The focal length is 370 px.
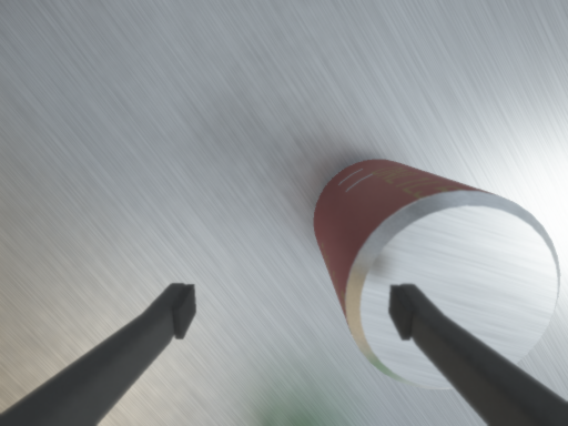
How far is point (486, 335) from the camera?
0.412 feet

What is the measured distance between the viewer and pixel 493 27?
0.671 ft

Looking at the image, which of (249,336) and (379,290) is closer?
(379,290)

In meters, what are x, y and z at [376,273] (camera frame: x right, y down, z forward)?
(0.030, 0.019, 0.119)

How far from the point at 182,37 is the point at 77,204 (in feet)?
0.38

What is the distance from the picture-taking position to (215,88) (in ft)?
0.68

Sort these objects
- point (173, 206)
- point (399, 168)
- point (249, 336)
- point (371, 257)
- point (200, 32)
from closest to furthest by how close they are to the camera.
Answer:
point (371, 257) → point (399, 168) → point (200, 32) → point (173, 206) → point (249, 336)

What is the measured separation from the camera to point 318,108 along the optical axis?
0.696ft

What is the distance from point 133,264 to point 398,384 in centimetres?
19.8

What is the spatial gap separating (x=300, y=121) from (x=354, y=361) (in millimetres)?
165

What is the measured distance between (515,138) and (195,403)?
0.27 metres

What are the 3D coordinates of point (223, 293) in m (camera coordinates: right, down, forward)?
(-0.039, 0.052, 0.238)

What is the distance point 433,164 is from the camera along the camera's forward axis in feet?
0.73

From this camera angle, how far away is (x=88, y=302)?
0.24 meters

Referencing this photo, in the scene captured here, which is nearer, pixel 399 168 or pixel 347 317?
pixel 347 317

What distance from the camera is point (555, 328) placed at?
0.25 meters

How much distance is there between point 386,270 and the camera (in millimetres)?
119
